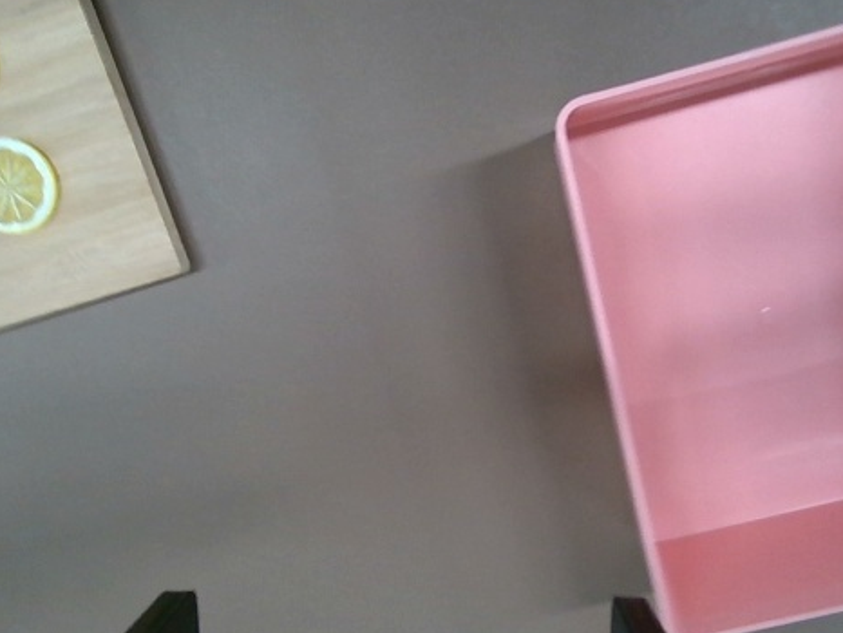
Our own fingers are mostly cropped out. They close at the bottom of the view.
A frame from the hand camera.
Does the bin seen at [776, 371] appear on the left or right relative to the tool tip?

right

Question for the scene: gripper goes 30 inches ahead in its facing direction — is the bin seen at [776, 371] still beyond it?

no

